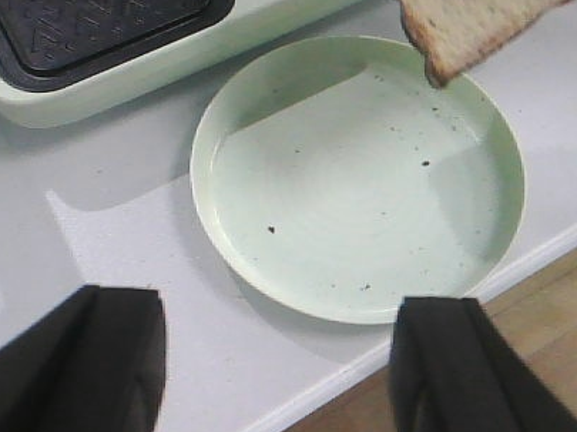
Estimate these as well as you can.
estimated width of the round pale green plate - 18.3 centimeters
